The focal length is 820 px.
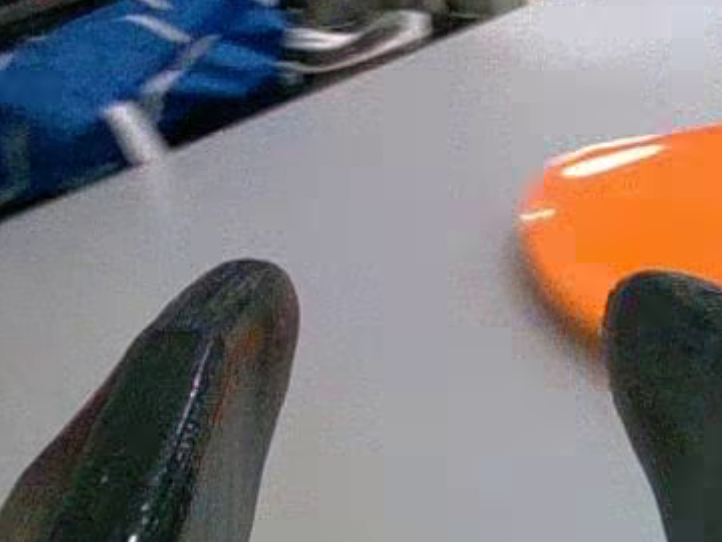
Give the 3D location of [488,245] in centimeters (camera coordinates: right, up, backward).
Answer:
(6.4, 1.3, -40.6)

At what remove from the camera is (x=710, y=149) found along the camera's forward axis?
406 millimetres

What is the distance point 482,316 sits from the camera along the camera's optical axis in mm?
354

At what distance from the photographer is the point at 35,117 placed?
67.7cm

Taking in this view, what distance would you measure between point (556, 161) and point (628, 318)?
35.0 cm

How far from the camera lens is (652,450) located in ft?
0.310

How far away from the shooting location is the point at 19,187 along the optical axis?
0.727 metres

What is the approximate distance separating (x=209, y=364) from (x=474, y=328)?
280 millimetres

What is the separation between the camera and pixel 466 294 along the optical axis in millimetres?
373

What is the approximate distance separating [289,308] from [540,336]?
23.9cm

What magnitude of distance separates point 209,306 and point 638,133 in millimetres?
434

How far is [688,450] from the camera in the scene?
83 mm

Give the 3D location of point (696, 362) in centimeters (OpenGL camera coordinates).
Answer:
(3.3, -0.9, -7.9)

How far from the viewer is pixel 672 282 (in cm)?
9.0

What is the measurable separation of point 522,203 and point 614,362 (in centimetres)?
33.9

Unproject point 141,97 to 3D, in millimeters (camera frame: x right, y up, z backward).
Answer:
(-193, 153, -721)

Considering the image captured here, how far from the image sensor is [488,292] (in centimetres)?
36.9

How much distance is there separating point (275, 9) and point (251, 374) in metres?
0.835
